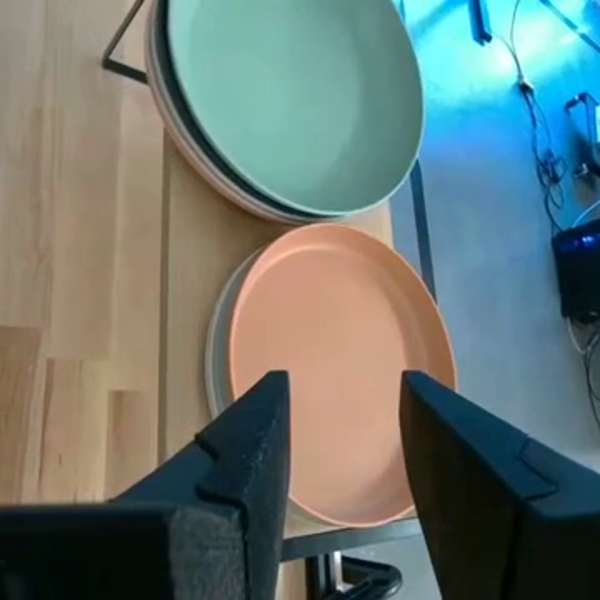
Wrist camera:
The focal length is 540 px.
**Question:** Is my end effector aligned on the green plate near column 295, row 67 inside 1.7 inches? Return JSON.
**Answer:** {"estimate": false}

